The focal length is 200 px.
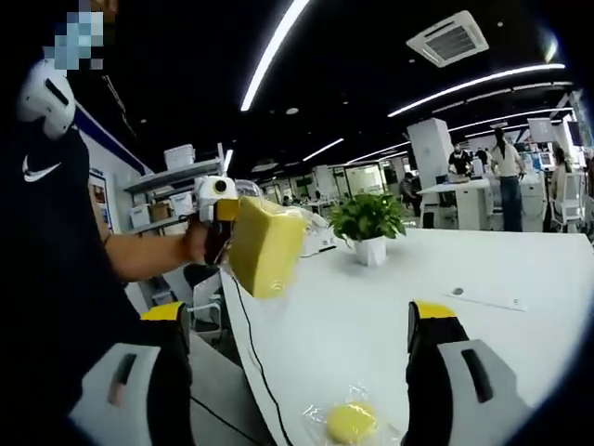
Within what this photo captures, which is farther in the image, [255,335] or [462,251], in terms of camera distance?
[462,251]

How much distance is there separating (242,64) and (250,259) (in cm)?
260.9

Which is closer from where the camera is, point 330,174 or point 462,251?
point 462,251

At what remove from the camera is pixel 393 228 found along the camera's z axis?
0.758m

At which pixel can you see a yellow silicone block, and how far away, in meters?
(265, 246), 0.158 meters

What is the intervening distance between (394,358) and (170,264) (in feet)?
1.659

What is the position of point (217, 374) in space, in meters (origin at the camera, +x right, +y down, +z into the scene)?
(-0.173, 0.333, 0.293)

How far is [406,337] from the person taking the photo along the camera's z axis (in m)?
0.350

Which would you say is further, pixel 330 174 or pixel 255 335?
pixel 330 174

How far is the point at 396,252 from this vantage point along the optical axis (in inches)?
34.12

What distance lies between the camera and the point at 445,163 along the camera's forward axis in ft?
13.171

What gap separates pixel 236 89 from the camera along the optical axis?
2.290m

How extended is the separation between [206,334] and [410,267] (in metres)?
1.381

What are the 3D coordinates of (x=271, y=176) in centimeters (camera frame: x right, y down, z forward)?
(-81.3, -131.7, 578.6)

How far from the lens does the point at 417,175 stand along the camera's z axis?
4.957m

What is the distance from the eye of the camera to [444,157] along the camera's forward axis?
400.9 centimetres

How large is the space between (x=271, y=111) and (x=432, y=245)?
352.2cm

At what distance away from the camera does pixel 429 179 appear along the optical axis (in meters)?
4.594
